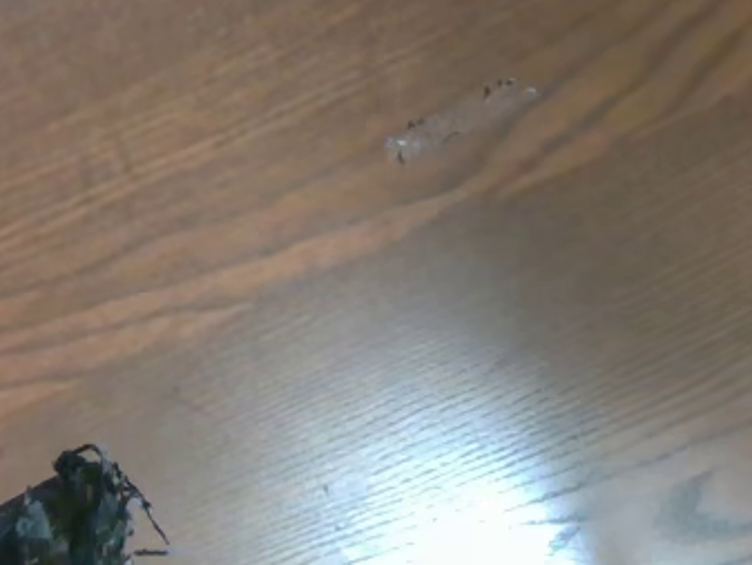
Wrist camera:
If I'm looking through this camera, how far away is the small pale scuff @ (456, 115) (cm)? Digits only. 37.1
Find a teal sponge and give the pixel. Not in this picture
